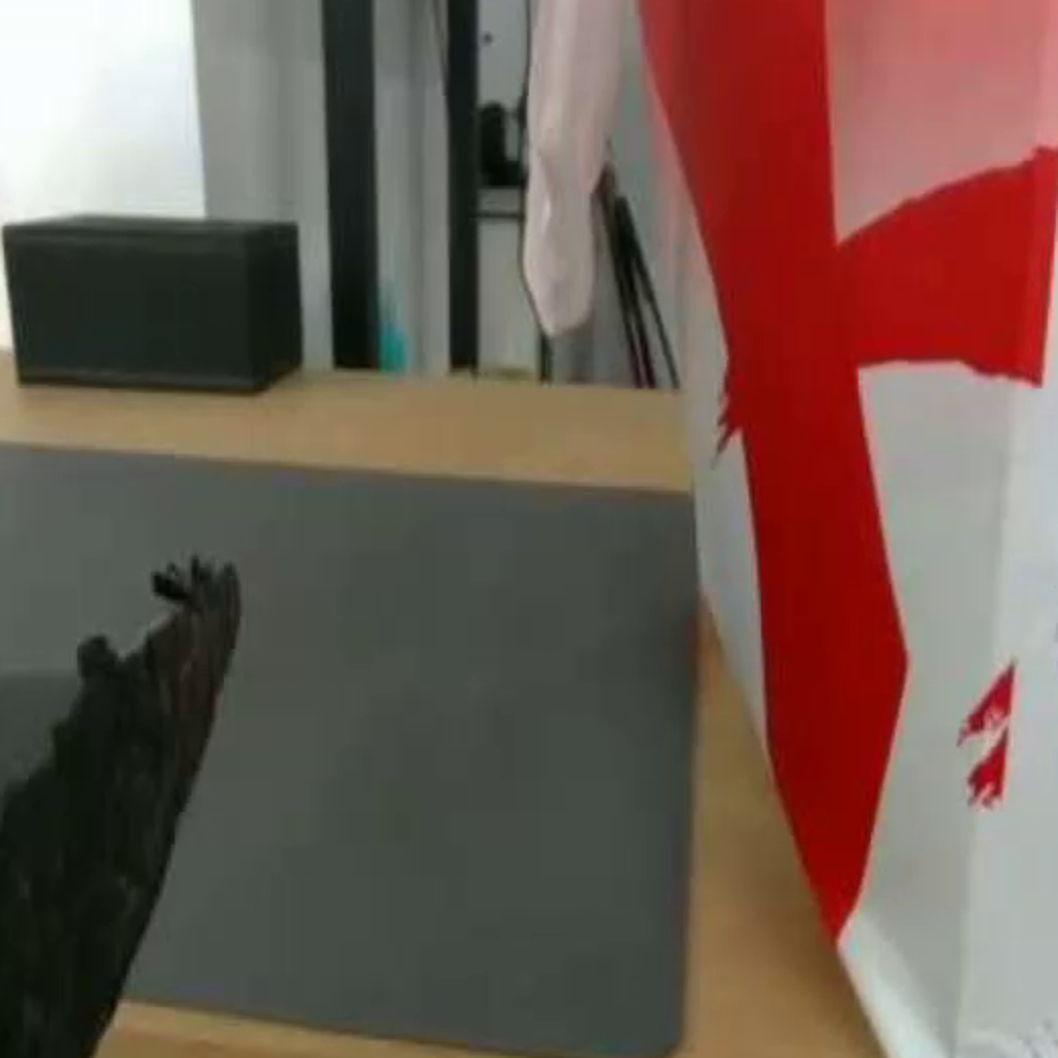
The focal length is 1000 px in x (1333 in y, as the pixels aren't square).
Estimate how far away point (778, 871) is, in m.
0.333
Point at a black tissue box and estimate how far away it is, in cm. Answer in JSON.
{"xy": [121, 302], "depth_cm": 79.0}
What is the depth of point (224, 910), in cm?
30.4
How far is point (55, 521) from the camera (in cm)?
53.8
